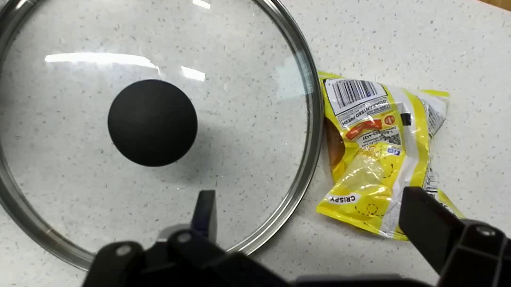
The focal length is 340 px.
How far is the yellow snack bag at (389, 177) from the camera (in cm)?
27.2
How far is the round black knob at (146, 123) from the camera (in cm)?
21.9
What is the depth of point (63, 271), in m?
0.30
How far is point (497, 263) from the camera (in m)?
0.09
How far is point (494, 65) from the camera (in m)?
0.34
